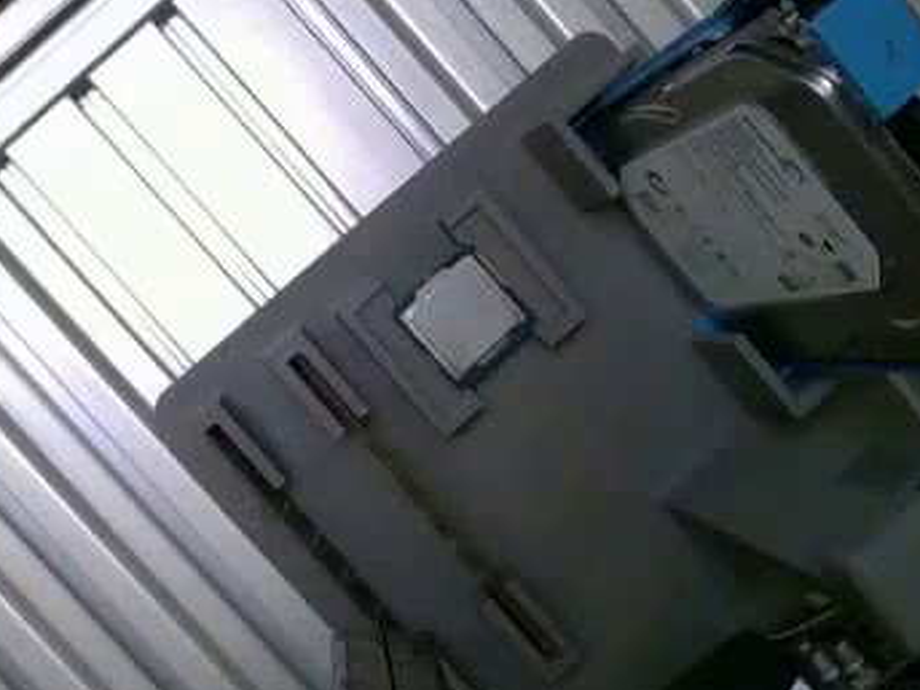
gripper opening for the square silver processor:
3 centimetres.
